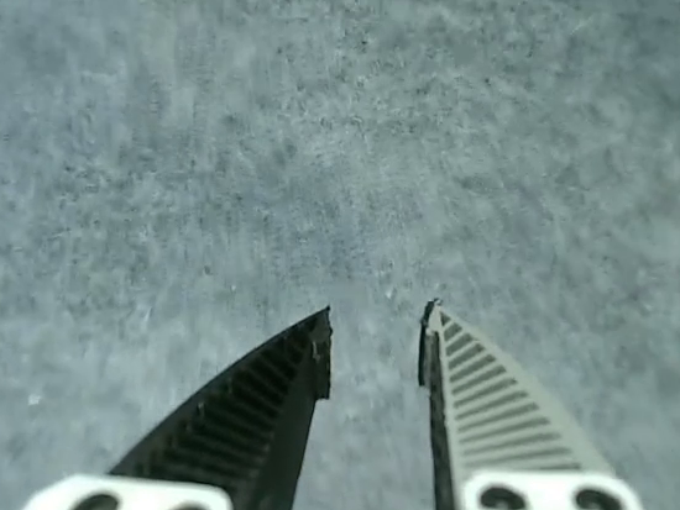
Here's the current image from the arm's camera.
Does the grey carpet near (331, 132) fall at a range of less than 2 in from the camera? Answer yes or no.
No.
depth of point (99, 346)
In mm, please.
158 mm, roughly.
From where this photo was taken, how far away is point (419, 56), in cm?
Its depth is about 14.5 cm.
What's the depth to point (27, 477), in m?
About 0.162 m from the camera.
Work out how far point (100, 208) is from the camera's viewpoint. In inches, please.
Somewhere near 6.1 in.
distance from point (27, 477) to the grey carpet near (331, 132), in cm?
Roughly 12.9 cm.
